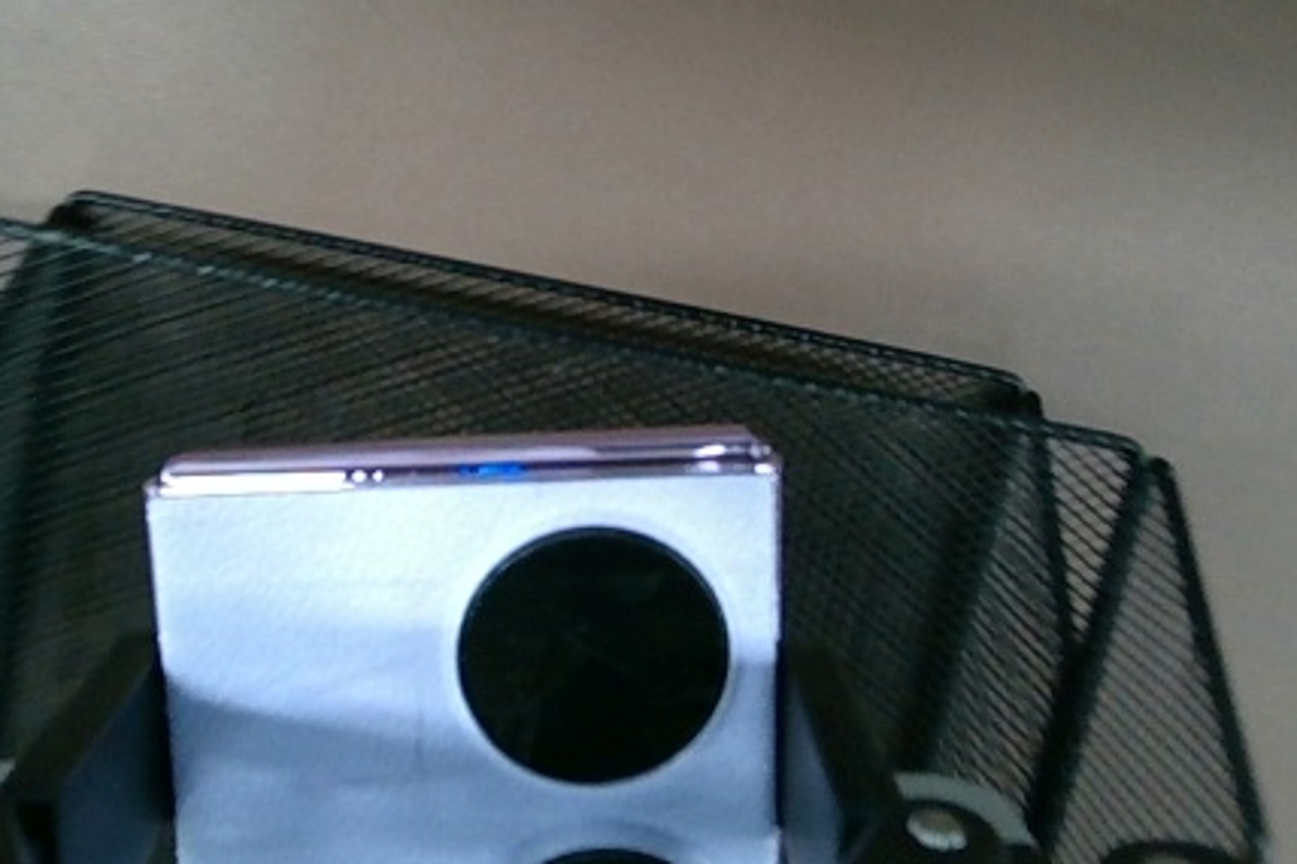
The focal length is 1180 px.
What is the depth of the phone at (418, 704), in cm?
14.1
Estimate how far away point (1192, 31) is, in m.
0.29
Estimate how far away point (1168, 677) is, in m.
0.22
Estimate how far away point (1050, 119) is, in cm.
29.4
